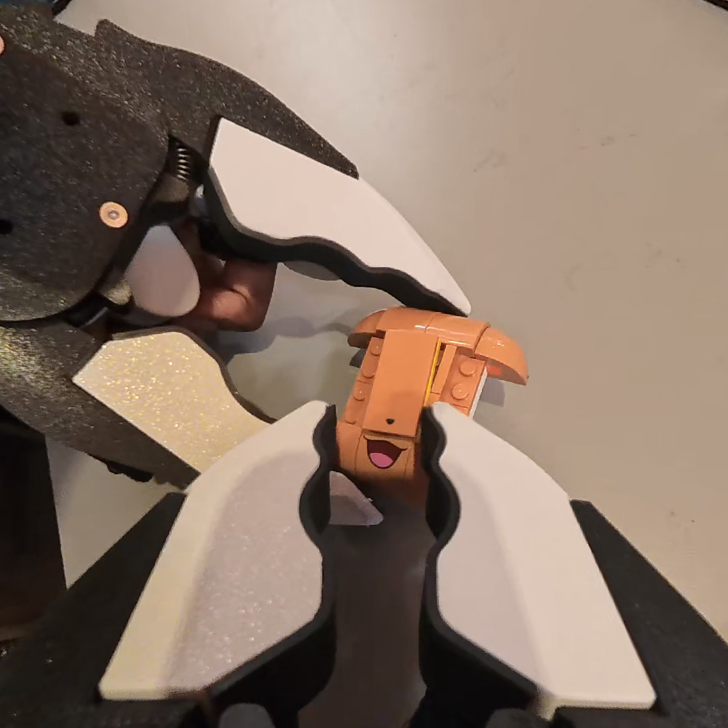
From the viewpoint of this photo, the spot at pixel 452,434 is 11.1 cm away.
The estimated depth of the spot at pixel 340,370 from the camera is 21.4 cm.
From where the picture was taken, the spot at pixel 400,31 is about 29.8 cm away.
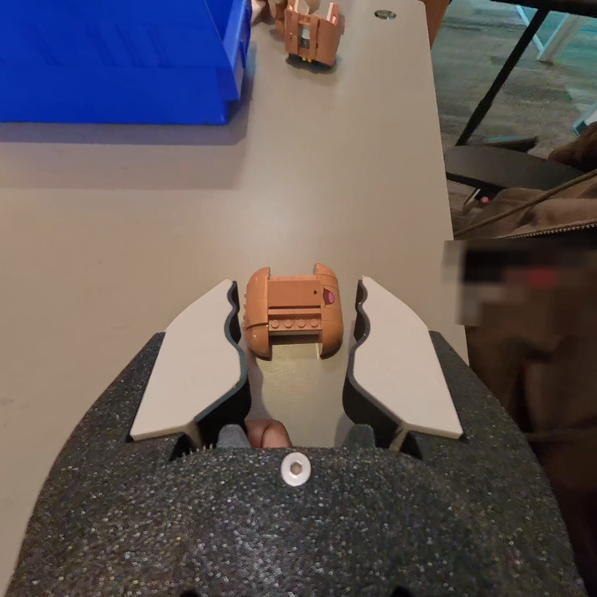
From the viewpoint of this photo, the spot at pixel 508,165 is 37.3 cm away.
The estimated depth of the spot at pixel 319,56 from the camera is 30.3 cm.
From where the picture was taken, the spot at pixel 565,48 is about 210.1 cm away.
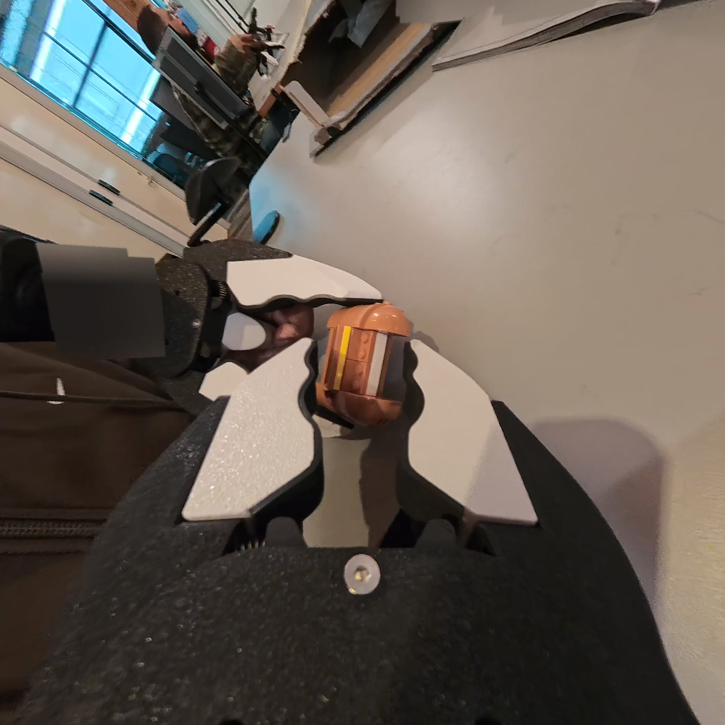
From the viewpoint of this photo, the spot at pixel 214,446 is 7.6 cm away.
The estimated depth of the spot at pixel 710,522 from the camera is 9.8 cm.
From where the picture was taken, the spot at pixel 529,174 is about 19.0 cm away.
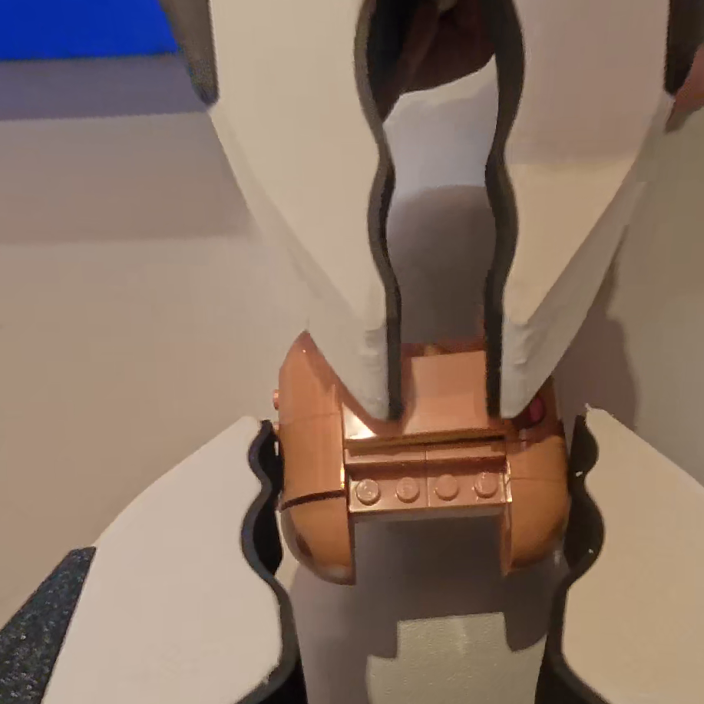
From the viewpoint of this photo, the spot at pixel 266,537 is 10.1 cm away.
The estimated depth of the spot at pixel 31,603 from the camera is 8.1 cm.
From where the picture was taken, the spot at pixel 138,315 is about 23.3 cm away.
